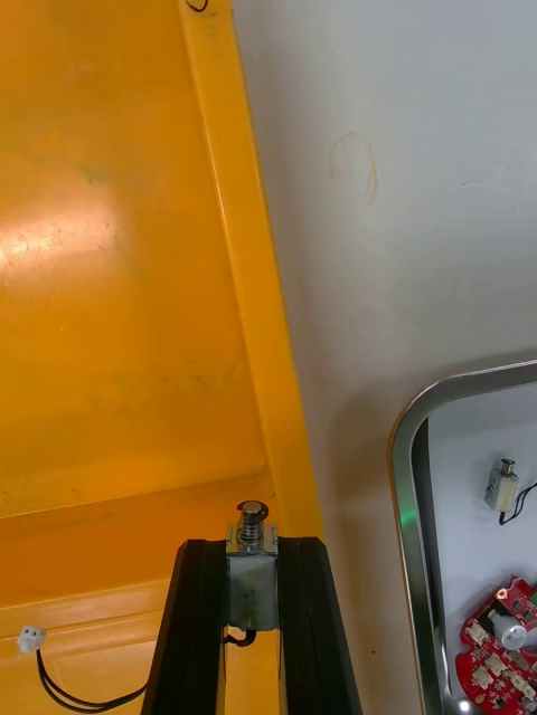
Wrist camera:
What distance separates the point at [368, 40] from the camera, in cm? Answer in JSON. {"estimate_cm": 19.9}
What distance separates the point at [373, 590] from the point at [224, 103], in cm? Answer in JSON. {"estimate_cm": 27.1}
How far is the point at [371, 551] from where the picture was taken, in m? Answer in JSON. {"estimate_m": 0.259}
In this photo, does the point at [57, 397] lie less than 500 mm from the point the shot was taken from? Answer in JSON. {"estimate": true}
